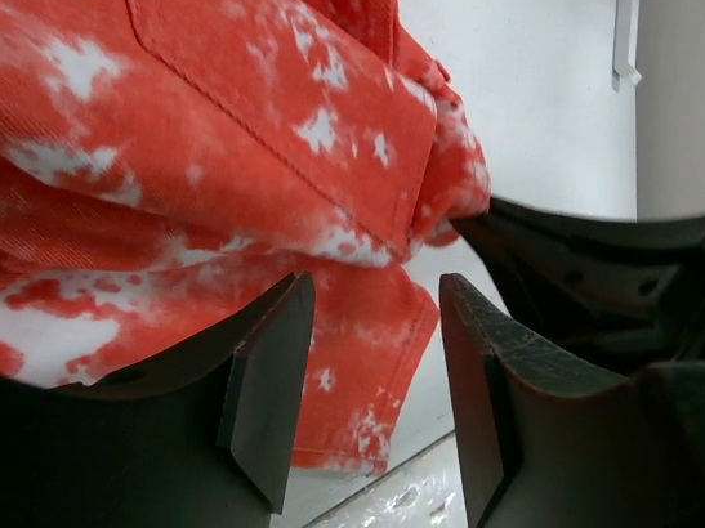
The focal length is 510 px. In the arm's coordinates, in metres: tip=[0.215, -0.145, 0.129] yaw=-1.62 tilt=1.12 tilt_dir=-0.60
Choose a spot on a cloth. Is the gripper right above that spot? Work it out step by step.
Cloth: pixel (210, 129)
Going straight down, the gripper lands at: (206, 261)
Offset right in the image ≈ -0.032 m
Offset up in the image ≈ 0.045 m
Image right, in the arm's axes = (cos(yaw), sin(yaw)) = (cos(-1.62), sin(-1.62)) = (-0.049, -0.999)
Image up, in the arm's axes = (-sin(yaw), cos(yaw)) = (0.999, -0.049)
Move = offset right * image right + offset up * image up = -0.032 * (-0.049, -0.999) + 0.045 * (0.999, -0.049) = (0.047, 0.030) m
Goal = tip + move = (0.215, -0.145) + (0.047, 0.030) = (0.262, -0.115) m
Length of the move = sqrt(0.047^2 + 0.030^2) = 0.056 m
Lined up (within 0.02 m)? 0.056 >= 0.02, so no
